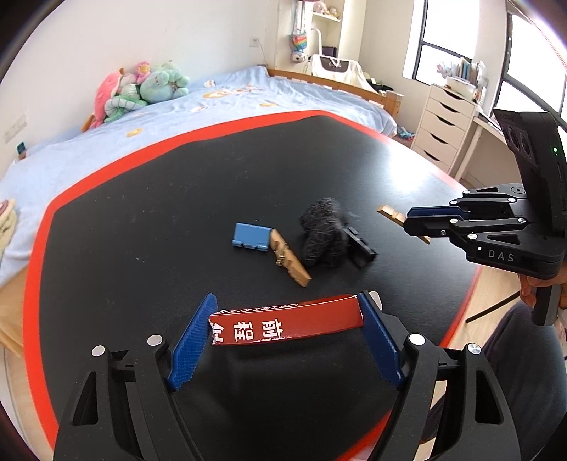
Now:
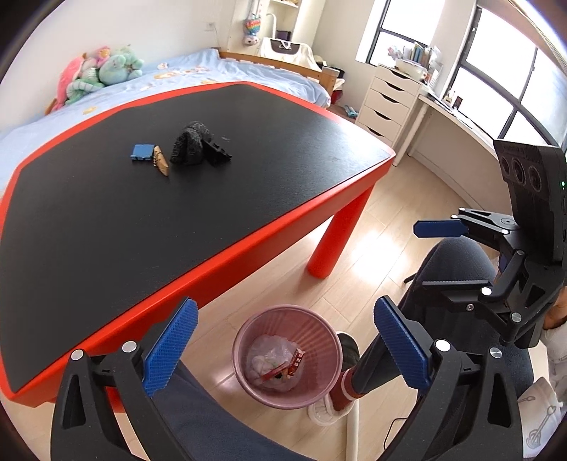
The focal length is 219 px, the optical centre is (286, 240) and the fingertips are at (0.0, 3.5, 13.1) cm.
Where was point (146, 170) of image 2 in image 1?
[263, 268]
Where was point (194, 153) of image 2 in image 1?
[340, 255]
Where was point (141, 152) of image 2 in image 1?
[250, 238]
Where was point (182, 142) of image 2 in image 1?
[326, 241]
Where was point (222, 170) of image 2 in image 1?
[373, 275]
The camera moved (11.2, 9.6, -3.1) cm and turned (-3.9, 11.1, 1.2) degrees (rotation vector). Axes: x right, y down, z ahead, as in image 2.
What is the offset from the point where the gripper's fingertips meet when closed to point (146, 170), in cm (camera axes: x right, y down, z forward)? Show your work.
In image 1: (263, 268)
Lens distortion: too large to triangulate
Depth ≈ 20.7 cm
Right of the camera ≈ -16.2 cm
Down from the camera ≈ -8.2 cm
Offset = (right, down, depth) − fingertips = (-16.2, -8.2, 20.7) − (0.0, 3.5, 13.1) = (-16.2, -11.7, 7.6) cm
Is that point where the fingertips would close? no
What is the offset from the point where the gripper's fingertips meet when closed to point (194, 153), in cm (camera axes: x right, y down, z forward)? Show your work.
In image 1: (340, 255)
Lens distortion: too large to triangulate
Depth ≈ 21.5 cm
Right of the camera ≈ -10.2 cm
Down from the camera ≈ -9.7 cm
Offset = (right, down, depth) − fingertips = (-10.2, -9.7, 21.5) − (0.0, 3.5, 13.1) = (-10.2, -13.2, 8.4) cm
Is that point where the fingertips would close? no
